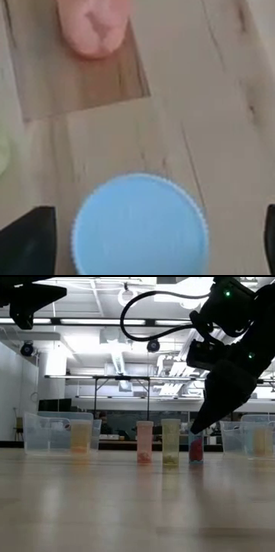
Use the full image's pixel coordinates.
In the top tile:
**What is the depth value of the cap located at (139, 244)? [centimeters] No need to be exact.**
From the lens, the cap located at (139, 244) is about 9cm away.

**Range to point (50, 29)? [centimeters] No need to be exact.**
The camera sees point (50, 29) at a depth of 17cm.

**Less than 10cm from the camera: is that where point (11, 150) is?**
Nope.

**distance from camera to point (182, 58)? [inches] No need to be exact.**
The distance between the lens and point (182, 58) is 7in.

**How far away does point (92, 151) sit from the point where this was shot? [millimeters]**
Point (92, 151) sits 157mm from the camera.

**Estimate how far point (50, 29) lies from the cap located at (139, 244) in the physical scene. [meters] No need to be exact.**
The distance separating the cap located at (139, 244) and point (50, 29) is roughly 0.10m.

